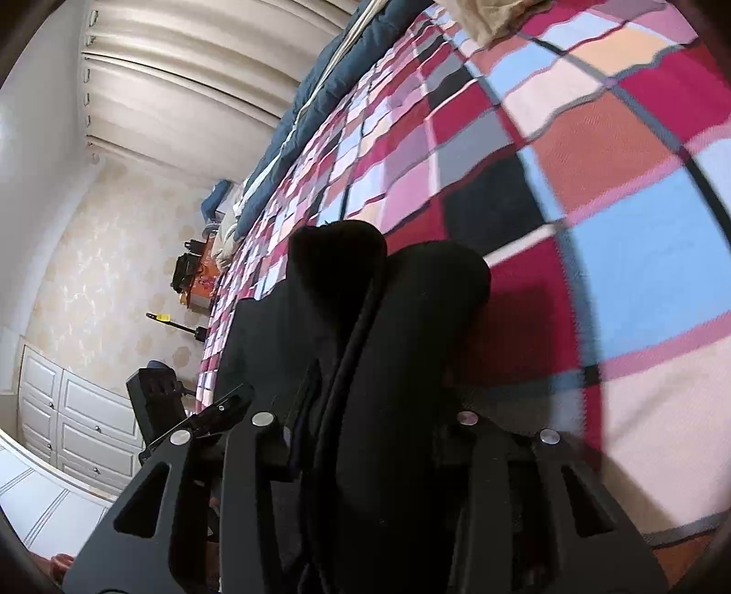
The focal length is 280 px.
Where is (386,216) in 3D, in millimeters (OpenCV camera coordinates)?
(17, -60, 206)

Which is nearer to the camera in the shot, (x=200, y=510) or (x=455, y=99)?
(x=200, y=510)

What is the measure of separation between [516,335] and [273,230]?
603 mm

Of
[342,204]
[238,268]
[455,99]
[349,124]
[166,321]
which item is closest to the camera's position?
[455,99]

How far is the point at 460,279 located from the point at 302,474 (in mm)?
80

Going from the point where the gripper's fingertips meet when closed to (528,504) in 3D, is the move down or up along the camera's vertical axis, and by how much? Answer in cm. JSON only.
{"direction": "down", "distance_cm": 1.8}

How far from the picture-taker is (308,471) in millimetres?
71

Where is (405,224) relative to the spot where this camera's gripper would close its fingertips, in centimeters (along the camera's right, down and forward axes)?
(2.6, -8.4, 5.1)

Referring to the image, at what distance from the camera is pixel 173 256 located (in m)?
2.02

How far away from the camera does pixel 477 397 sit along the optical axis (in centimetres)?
9.7

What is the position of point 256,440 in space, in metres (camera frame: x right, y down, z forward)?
(-0.030, 0.040, 0.068)

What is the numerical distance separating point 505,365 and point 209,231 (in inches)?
96.36

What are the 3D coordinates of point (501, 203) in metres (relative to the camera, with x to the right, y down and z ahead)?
(0.063, -0.043, 0.114)

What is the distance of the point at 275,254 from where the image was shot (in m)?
0.50

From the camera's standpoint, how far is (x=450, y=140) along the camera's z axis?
6.64 inches

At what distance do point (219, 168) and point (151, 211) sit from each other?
2.736ft

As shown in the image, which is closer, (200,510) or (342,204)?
(200,510)

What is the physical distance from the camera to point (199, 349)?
2.02m

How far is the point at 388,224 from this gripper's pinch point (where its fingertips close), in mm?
115

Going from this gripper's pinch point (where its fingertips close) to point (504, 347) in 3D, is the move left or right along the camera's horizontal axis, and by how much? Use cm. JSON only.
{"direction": "right", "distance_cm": 5.1}

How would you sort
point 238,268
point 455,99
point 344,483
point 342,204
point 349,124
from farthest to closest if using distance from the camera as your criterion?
point 238,268 > point 349,124 > point 342,204 > point 455,99 > point 344,483

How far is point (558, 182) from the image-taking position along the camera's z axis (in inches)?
3.44

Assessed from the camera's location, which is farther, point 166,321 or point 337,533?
point 166,321

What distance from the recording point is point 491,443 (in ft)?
0.21

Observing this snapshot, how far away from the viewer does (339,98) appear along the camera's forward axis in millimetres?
630

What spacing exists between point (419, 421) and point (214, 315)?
55.22 inches

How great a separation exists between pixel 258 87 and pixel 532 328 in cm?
177.3
